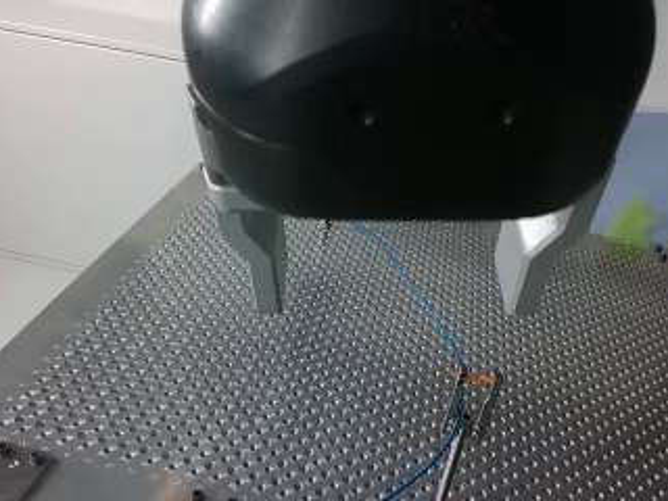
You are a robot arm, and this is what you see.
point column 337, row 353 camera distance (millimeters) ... 707
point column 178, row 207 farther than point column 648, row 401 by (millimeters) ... 259
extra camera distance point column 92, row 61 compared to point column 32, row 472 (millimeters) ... 1068
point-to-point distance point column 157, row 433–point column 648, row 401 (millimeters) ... 526
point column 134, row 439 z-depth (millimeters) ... 572
